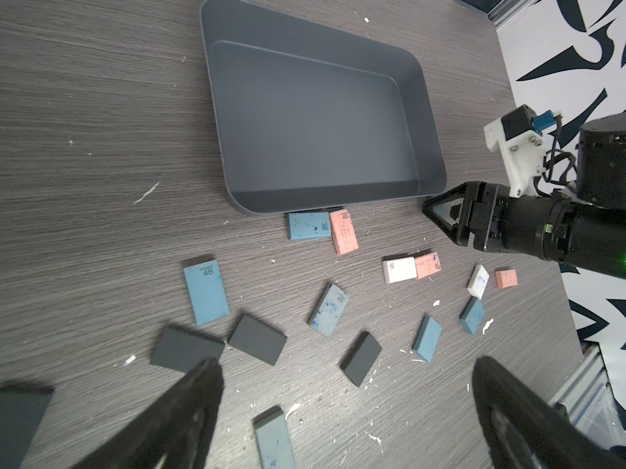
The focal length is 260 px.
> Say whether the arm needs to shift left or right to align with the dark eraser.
Right
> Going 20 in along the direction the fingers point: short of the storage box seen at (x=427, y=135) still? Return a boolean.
False
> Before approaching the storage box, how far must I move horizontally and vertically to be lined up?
Right 4.6 in / up 1.1 in
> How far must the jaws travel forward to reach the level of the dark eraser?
4.8 in
